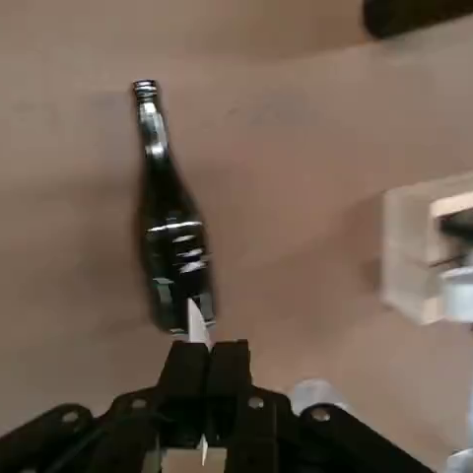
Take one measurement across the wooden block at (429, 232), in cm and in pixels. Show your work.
Actual size ≈ 25.7 cm
Edge pixels: (383, 298), (472, 172)
Size in the image = √((472 − 383)² + (298 − 172)²) = 154 px
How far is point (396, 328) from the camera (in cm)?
71.1
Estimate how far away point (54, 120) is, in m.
0.425
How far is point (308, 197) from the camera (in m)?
0.567
